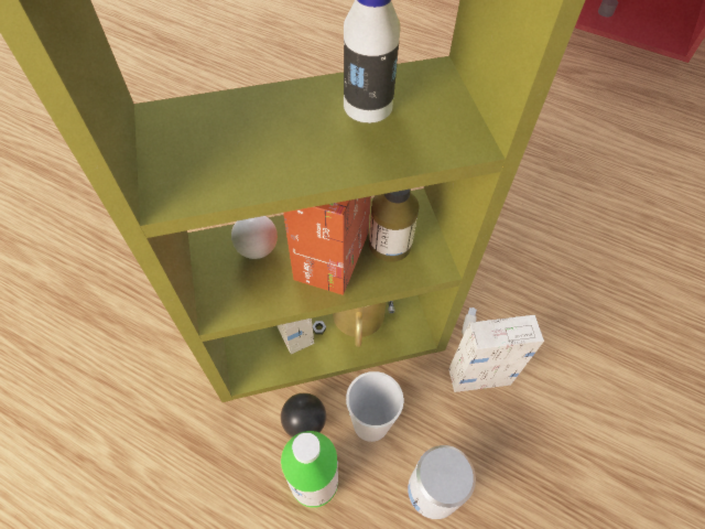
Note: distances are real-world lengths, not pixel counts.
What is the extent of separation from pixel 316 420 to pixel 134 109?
0.465 meters

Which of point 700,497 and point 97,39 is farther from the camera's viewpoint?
point 700,497

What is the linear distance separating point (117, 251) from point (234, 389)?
357mm

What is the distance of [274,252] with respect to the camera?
2.270 feet

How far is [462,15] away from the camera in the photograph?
1.711 ft

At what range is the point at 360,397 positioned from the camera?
776mm

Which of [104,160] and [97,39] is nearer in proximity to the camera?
[104,160]

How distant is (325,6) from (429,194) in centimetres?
87.5

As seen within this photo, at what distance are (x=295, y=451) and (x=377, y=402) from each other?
0.233 metres

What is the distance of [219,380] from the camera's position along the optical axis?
29.54 inches

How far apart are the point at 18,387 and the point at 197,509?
1.146ft

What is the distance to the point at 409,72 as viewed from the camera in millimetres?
556

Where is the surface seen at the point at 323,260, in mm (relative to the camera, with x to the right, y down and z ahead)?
(-33, -4, 607)

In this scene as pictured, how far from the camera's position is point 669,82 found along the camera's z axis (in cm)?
123.8

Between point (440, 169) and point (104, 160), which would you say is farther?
point (440, 169)

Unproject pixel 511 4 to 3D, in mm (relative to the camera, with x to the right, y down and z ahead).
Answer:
(127, -207, 429)

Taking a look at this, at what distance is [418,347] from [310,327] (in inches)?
7.09

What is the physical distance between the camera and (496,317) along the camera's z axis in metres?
0.906

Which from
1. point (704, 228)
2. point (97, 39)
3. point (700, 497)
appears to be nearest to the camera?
point (97, 39)

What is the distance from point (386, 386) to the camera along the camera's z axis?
0.749 m

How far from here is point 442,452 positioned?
0.680 m

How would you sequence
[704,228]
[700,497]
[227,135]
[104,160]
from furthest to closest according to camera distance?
[704,228] > [700,497] > [227,135] > [104,160]

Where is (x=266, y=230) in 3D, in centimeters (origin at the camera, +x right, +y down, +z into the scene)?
(-10.5, -4.1, 64.9)
